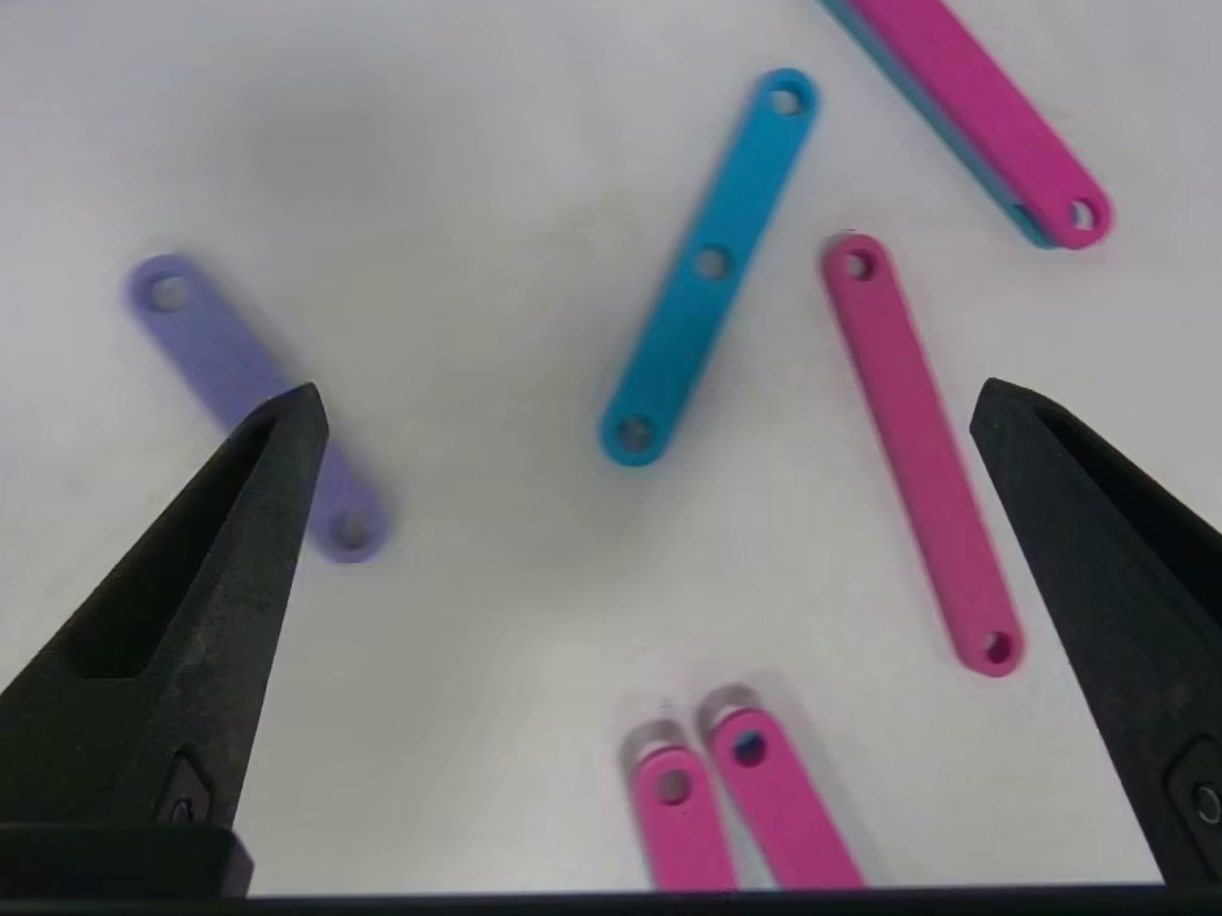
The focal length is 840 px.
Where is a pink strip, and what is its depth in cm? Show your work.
Location: (886, 349)
Opposite edges: (845, 237), (1000, 674)
Span in the image = √((1000 − 845)² + (674 − 237)²) = 464 px
True span ≈ 12.7 cm
Depth = focal length × true span / span in the image = 840 × 12.7 / 464 = 23.0 cm
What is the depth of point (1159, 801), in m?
0.084
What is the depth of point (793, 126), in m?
0.227
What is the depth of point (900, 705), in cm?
23.0
